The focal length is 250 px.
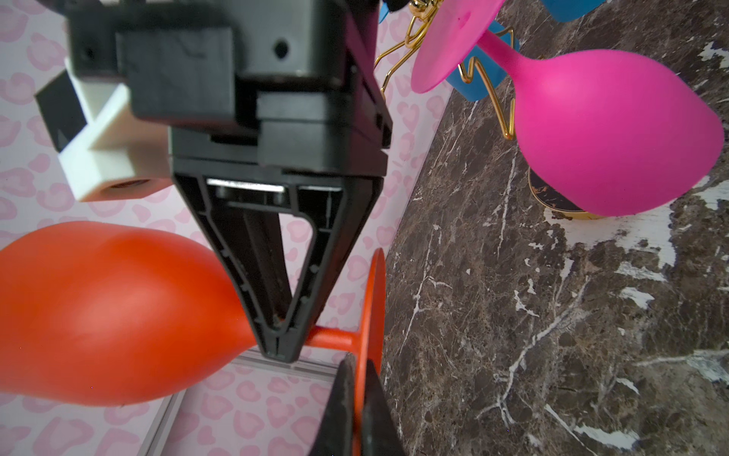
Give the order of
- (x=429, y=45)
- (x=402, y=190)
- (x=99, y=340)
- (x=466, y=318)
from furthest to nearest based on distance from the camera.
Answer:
(x=402, y=190) > (x=466, y=318) > (x=429, y=45) > (x=99, y=340)

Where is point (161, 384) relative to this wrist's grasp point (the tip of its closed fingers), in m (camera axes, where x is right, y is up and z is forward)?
(-0.079, -0.009, 0.008)

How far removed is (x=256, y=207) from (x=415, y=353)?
50.3 cm

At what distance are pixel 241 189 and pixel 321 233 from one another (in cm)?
3.2

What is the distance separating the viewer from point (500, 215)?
0.434 meters

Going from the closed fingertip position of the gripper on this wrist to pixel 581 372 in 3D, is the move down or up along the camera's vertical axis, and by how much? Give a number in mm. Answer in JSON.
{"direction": "down", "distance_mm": 97}

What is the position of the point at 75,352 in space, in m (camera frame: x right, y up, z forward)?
(-0.099, -0.041, 0.089)

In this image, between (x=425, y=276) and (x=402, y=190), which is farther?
(x=402, y=190)

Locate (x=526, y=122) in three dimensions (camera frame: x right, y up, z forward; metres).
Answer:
(0.108, 0.062, 0.161)

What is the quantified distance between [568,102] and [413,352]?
1.553 feet

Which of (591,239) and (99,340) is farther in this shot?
(591,239)

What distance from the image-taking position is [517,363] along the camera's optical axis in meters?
0.334

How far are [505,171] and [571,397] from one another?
322mm

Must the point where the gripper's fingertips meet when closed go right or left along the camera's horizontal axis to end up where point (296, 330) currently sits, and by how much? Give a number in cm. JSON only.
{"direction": "left", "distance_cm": 2.2}

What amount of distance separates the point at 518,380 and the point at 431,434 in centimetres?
17.6

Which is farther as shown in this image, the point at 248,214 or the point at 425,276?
the point at 425,276

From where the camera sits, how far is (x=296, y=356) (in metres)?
0.102

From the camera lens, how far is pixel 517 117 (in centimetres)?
16.9

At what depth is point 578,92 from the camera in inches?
5.43

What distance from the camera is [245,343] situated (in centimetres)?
11.0

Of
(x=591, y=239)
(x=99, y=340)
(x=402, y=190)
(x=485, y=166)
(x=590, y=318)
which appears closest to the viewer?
(x=99, y=340)

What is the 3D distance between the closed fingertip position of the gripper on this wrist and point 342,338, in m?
0.012

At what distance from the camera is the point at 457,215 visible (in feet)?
1.729

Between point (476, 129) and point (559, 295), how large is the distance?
37.6cm

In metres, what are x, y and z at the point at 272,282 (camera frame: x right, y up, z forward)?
(-0.036, -0.022, 0.110)

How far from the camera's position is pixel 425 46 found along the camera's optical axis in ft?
0.505

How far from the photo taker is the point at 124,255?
0.101 meters
